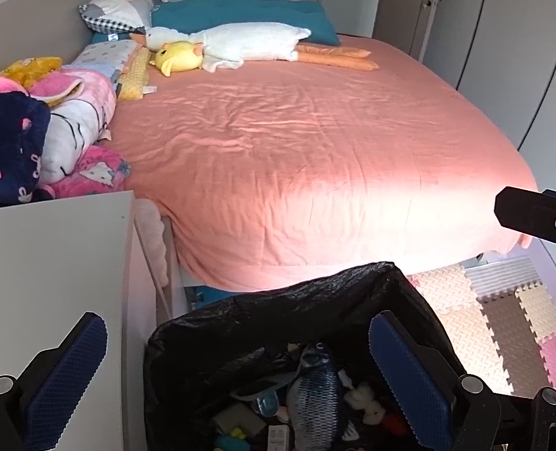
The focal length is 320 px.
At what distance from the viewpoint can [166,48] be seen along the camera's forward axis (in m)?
1.130

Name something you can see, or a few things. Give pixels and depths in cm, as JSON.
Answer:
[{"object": "blue toy fish", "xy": [315, 418], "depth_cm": 39.3}, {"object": "trash bin", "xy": [291, 319], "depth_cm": 38.2}, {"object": "bed", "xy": [318, 151], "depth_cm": 89.2}]

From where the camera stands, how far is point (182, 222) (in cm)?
73.2

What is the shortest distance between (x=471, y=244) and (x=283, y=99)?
2.938 feet

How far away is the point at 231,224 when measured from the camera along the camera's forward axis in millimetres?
771

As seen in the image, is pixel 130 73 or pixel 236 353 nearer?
pixel 236 353

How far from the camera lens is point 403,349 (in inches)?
3.54

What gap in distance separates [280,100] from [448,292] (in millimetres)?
976

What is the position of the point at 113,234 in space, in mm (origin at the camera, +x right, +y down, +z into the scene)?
(-152, 8, 273)

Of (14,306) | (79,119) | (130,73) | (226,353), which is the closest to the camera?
(14,306)

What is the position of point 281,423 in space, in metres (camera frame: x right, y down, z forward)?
(0.013, 0.297, 0.421)

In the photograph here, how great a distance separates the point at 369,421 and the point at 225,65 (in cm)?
132.4

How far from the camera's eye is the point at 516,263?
1321mm

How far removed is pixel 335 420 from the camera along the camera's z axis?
392 mm

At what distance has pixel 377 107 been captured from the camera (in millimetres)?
1133

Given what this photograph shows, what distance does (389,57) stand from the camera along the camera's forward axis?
1.609 meters

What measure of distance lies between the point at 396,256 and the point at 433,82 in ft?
3.406

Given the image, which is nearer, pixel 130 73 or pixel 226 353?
pixel 226 353
